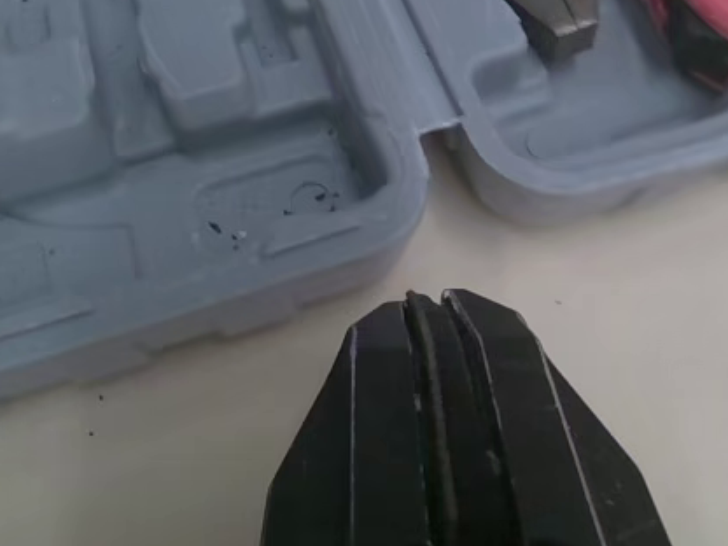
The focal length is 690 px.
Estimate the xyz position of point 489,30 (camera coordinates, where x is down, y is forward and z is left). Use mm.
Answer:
(-45, 123, -23)

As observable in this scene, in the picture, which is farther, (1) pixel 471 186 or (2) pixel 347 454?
(1) pixel 471 186

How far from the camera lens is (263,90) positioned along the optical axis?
12.4 cm

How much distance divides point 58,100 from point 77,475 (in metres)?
0.07

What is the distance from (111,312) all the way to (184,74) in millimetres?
48

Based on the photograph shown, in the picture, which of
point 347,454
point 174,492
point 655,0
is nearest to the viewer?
point 347,454

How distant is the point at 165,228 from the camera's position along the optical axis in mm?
122

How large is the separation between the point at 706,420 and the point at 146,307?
0.09 metres

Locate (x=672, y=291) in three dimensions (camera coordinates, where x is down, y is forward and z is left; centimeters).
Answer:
(0.3, 11.8, -5.4)

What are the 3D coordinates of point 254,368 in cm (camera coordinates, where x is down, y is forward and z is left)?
(1.6, 11.7, 1.8)

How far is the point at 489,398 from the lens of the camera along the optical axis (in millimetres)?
67

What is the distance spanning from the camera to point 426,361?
2.92 inches

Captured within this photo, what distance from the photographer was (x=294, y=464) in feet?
0.21

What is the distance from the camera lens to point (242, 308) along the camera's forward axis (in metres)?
0.11

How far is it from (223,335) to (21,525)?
0.142 feet

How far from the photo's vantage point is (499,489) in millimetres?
61

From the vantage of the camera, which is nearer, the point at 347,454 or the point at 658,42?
the point at 347,454

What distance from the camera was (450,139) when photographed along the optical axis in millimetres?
124

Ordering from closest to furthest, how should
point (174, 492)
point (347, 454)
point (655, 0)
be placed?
1. point (347, 454)
2. point (174, 492)
3. point (655, 0)

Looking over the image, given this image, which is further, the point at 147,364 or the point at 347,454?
the point at 147,364

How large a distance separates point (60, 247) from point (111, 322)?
0.077 ft

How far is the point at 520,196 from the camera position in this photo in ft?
0.38

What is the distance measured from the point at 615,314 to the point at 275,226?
0.06 meters
